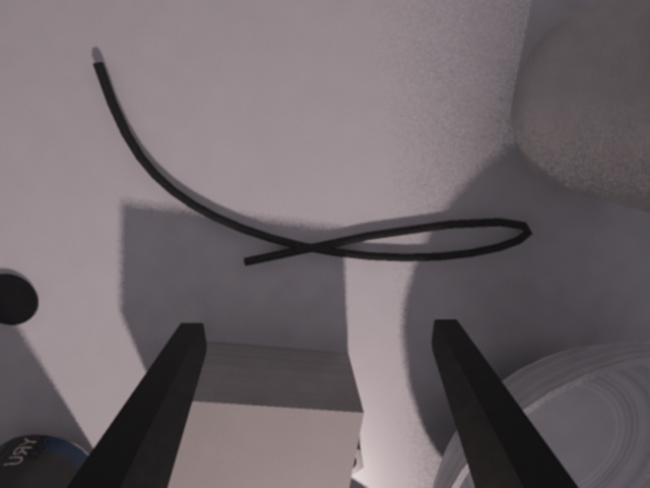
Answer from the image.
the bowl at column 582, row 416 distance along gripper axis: 75 millimeters
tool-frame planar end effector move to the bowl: Right by 143 millimeters; down by 117 millimeters
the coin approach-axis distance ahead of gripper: 72 millimeters
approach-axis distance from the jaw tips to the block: 30 millimeters
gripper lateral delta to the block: Left by 19 millimeters
